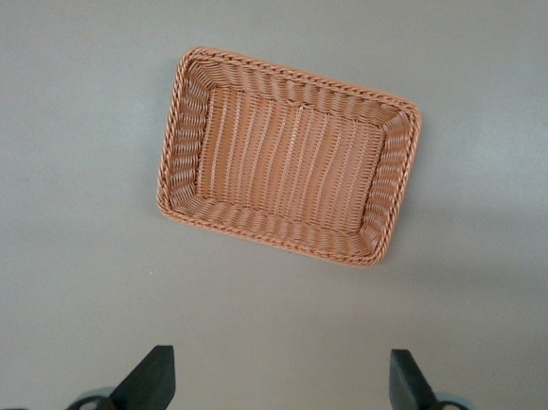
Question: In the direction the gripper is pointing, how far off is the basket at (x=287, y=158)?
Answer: About 42.2 centimeters

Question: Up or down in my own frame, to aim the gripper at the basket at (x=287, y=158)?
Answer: Up

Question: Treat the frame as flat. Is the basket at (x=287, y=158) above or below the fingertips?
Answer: Above

